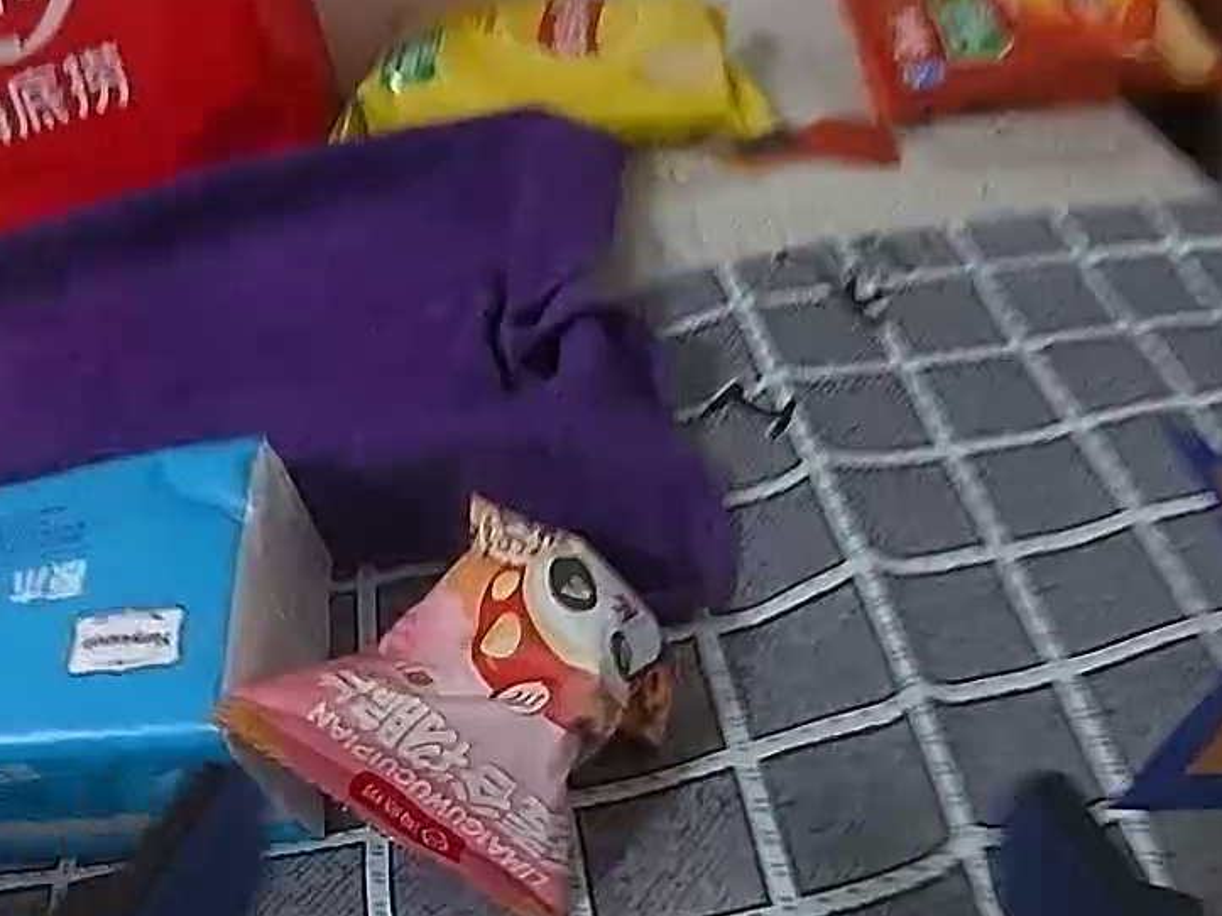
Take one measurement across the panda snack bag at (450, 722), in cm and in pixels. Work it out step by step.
Physical span: about 7.4 cm
Edge pixels: (384, 830), (567, 534)
Span in pixels = sqrt((567 - 384)^2 + (830 - 534)^2) = 348 px
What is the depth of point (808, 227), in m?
0.382
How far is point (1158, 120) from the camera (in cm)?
47.0
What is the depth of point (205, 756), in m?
0.189
